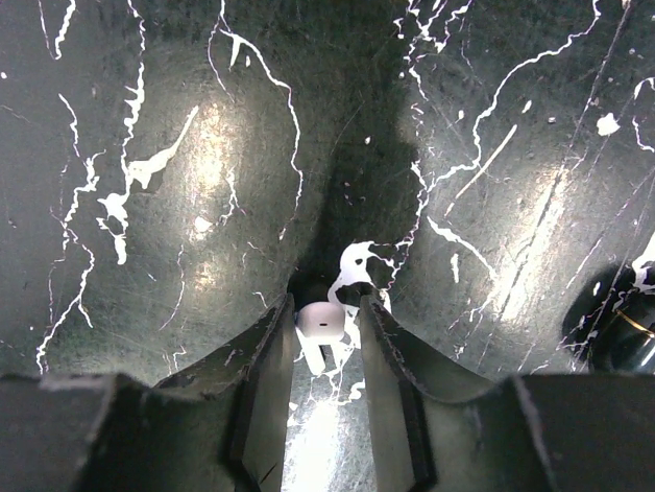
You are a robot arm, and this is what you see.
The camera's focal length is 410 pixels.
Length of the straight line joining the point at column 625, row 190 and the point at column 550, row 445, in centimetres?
Roughly 13.6cm.
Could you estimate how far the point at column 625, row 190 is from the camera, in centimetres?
The camera is 13.4cm from the point at column 625, row 190.
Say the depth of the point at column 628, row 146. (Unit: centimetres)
I'd estimate 12.9cm.
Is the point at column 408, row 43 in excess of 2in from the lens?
Yep
